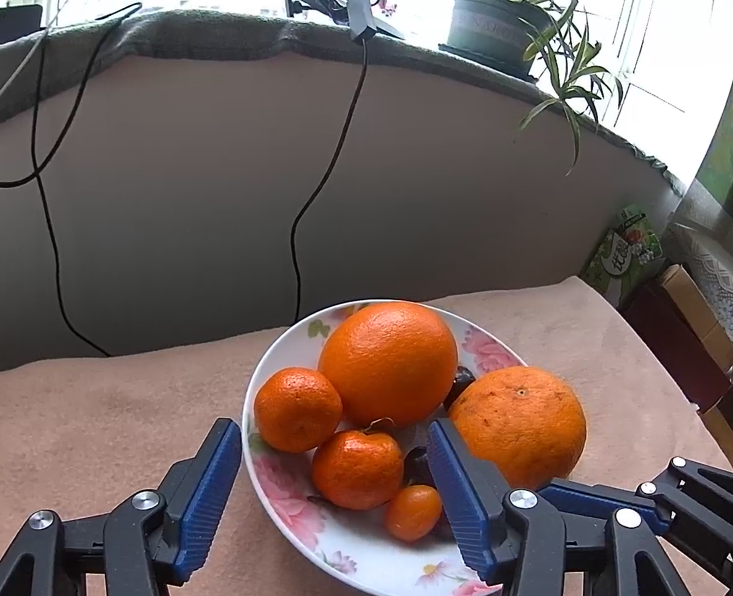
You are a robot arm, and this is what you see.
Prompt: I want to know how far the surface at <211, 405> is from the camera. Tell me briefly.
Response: It's 18.8 centimetres away.

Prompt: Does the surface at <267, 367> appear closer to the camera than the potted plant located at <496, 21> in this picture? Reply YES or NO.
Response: YES

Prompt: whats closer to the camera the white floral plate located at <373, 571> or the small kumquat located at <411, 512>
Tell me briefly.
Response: The white floral plate, I think.

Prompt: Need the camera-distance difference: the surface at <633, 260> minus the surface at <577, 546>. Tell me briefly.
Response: Around 58.4 centimetres, I think.

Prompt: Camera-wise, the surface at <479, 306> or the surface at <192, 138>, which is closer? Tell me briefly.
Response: Going with the surface at <192, 138>.

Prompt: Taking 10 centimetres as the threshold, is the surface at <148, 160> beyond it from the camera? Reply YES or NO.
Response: YES

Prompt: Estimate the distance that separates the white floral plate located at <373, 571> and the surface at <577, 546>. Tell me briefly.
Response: approx 9.1 centimetres

